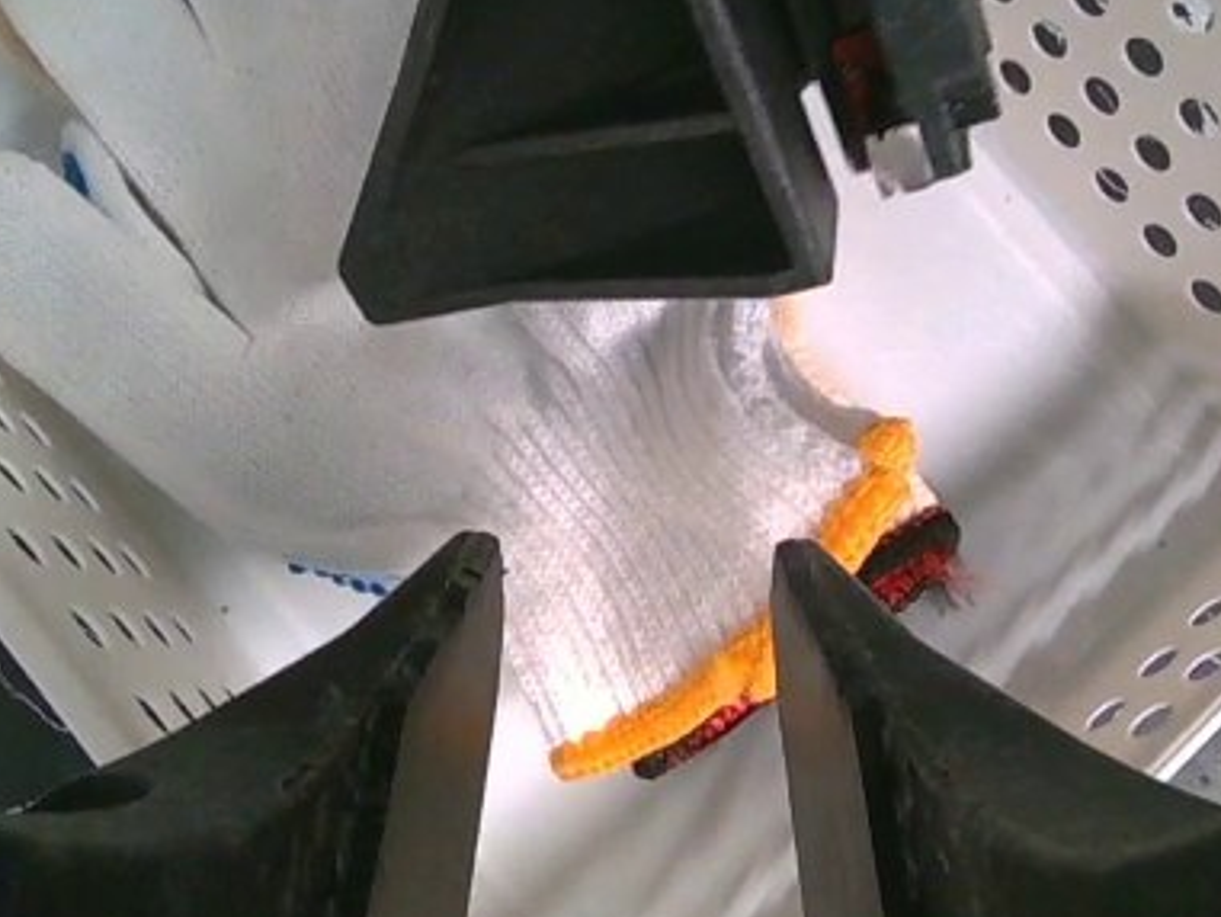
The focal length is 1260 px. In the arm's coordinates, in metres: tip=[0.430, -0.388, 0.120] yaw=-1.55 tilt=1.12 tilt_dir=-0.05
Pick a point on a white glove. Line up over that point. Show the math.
White glove: pixel (636, 444)
Going straight down, the gripper lands at: (590, 610)
Offset right in the image ≈ 0.006 m
Offset up in the image ≈ 0.026 m
Image right, in the arm's axes = (cos(yaw), sin(yaw)) = (cos(-1.55), sin(-1.55)) = (0.021, -1.000)
Image up, in the arm's axes = (-sin(yaw), cos(yaw)) = (1.000, 0.021)
Move = offset right * image right + offset up * image up = 0.006 * (0.021, -1.000) + 0.026 * (1.000, 0.021) = (0.026, -0.005) m
Goal = tip + move = (0.430, -0.388) + (0.026, -0.005) = (0.456, -0.393) m
Length of the move = sqrt(0.026^2 + (-0.005)^2) = 0.026 m
Lined up before moving (within 0.02 m)? 0.026 >= 0.02, so no
